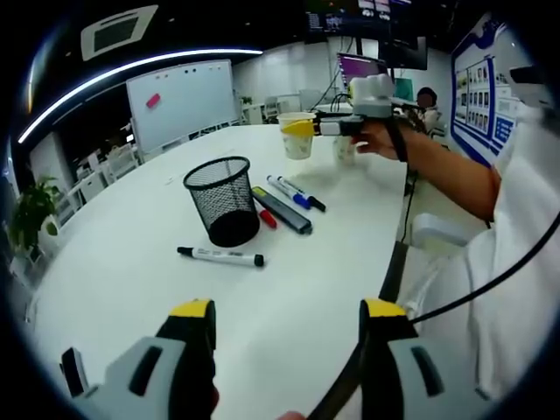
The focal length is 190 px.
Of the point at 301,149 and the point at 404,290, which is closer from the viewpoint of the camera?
the point at 404,290

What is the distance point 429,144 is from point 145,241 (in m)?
0.55

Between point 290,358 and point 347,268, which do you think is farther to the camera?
point 347,268

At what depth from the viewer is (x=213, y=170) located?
0.812 ft

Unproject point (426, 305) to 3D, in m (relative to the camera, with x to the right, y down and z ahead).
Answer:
(0.200, 0.133, 0.183)

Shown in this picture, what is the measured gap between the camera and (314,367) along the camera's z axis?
0.377 ft

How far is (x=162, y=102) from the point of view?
0.89 meters

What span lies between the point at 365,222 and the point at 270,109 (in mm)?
4656

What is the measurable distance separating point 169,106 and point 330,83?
3882 mm

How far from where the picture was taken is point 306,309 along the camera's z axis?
0.16 m

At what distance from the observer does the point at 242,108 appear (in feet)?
11.57

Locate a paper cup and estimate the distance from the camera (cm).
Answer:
(298, 150), 33.1 cm

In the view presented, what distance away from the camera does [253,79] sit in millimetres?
4296

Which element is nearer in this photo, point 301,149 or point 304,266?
point 304,266

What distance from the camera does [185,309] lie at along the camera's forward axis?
83 millimetres

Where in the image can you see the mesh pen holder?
[220, 197]

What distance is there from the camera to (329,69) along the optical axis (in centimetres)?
328.0

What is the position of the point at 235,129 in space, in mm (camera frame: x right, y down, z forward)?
(-332, -545, 1082)

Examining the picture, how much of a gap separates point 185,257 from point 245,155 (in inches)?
16.52
